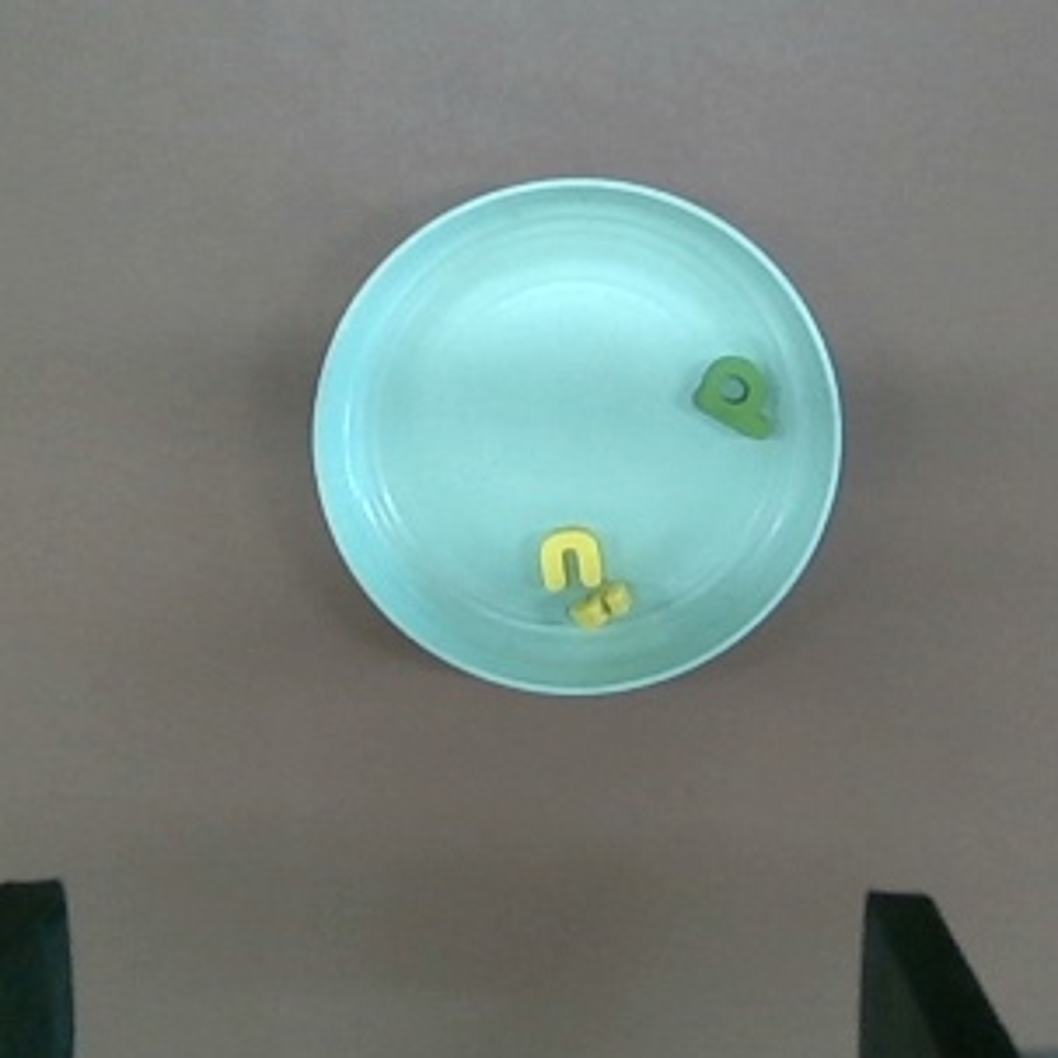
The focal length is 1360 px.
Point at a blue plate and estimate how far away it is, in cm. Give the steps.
Location: (515, 368)
Edge pixels: (393, 620), (761, 252)
Span in the image = √((761 − 393)² + (620 − 252)²) = 520 px
Physical span ≈ 19.7 cm
Distance = focal length × physical span / span in the image = 1360 × 19.7 / 520 = 51.5 cm
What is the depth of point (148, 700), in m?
0.550
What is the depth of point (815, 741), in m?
0.560
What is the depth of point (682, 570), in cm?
53.6
